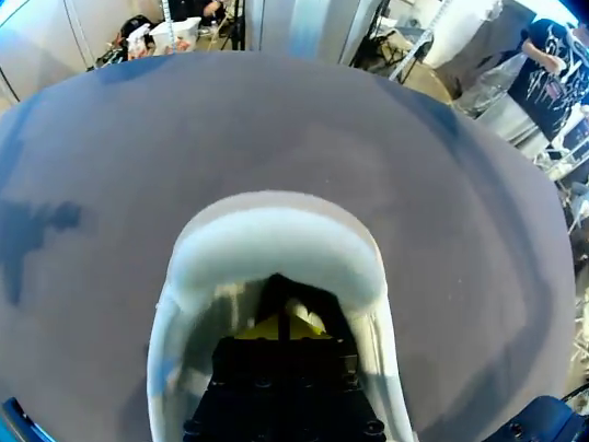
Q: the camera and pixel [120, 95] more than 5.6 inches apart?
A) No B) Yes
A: B
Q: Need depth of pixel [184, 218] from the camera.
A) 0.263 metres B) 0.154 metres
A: B
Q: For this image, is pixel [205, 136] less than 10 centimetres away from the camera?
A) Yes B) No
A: B
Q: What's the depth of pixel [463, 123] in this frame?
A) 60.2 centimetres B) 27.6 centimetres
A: B
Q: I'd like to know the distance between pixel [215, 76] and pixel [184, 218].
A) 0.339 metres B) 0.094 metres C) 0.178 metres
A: C
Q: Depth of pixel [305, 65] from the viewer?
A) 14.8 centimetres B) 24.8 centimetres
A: B
